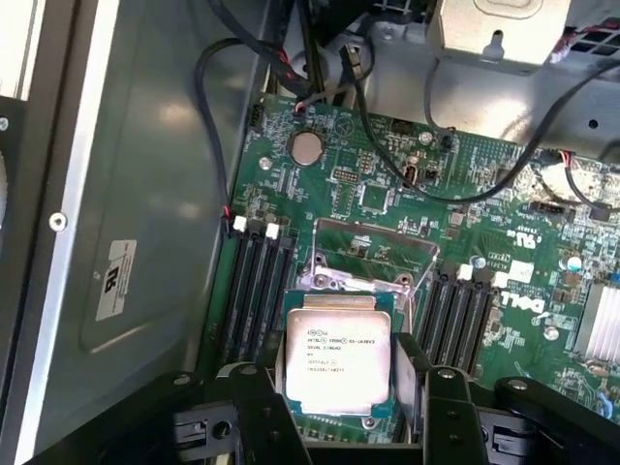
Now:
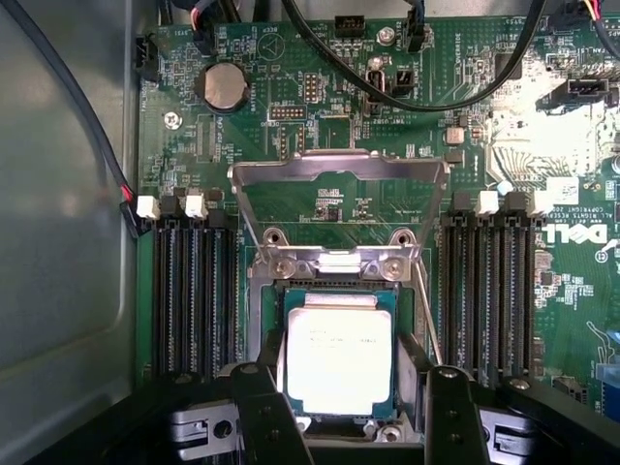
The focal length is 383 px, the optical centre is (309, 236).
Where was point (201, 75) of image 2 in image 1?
[291, 136]
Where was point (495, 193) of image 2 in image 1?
[471, 266]
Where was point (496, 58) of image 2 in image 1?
[498, 171]
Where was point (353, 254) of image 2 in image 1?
[369, 283]
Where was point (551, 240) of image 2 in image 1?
[504, 303]
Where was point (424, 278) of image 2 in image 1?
[413, 309]
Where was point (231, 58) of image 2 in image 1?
[314, 128]
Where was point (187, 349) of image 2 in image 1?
[244, 320]
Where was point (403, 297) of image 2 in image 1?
[396, 319]
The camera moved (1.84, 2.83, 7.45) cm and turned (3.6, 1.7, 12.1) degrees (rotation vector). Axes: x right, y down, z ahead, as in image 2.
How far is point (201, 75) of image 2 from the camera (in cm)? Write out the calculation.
In image 1: (291, 136)
Lens distortion: small
Without the rotation = (291, 136) rotated by (-3.6, -1.7, -12.1) degrees = (262, 168)
Parallax in y = 168 - 75 = 93 px
Pixels from centre = 168 - 236 = -68 px
Depth = (focal length * move down - pixels from centre * move ahead) / parallax = (383 * 2.83 - (-68) * 7.45) / 93 = (1083.89 - (-506.6)) / 93 = 1590.49 / 93 = 17.1 cm
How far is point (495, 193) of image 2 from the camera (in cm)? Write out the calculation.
In image 1: (471, 266)
Lens distortion: small
Without the rotation = (471, 266) rotated by (-3.6, -1.7, -12.1) degrees = (464, 256)
Parallax in y = 256 - 193 = 63 px
Pixels from centre = 256 - 236 = 20 px
Depth = (focal length * move down - pixels from centre * move ahead) / parallax = (383 * 2.83 - 20 * 7.45) / 63 = (1083.89 - 149) / 63 = 934.89 / 63 = 14.8 cm
